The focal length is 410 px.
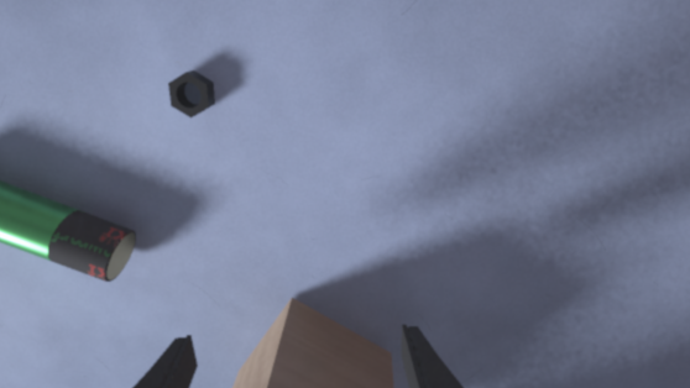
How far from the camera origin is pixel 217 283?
0.547 feet

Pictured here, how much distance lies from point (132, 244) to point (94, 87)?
6.1 centimetres

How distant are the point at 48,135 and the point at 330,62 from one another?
108 millimetres

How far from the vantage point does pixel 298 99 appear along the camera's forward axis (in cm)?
13.7

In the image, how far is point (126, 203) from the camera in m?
0.15

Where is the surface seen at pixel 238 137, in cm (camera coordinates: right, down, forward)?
(-3.8, -2.0, 14.3)

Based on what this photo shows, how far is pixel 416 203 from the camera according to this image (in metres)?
0.15

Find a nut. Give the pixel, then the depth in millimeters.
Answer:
[182,99], 135 millimeters

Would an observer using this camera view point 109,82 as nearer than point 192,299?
Yes

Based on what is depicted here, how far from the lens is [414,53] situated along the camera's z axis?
5.13 inches

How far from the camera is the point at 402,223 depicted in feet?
0.50

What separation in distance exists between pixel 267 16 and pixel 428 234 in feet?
0.31

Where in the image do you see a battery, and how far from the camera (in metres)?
(29, 221), 0.139 metres

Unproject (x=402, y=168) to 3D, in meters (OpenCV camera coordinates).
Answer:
(0.020, -0.009, 0.145)

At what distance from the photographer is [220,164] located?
0.483 ft

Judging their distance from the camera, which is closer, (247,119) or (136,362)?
(247,119)

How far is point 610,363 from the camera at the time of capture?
17.2cm

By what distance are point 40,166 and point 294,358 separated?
0.396ft

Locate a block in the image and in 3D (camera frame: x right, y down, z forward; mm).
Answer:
(313, 372), at (-11, 61, 140)
